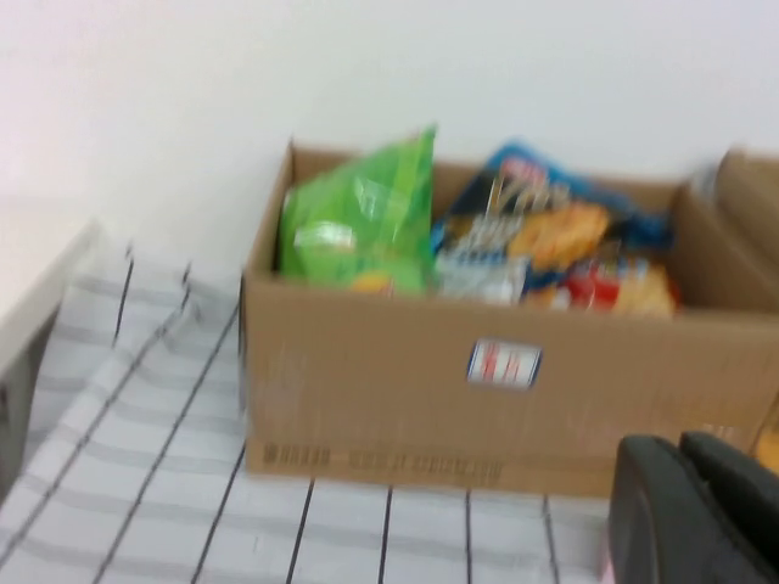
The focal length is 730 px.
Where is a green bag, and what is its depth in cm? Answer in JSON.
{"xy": [356, 224], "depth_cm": 47.6}
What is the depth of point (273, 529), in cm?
41.3
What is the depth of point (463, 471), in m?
0.439
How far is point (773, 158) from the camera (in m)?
0.568
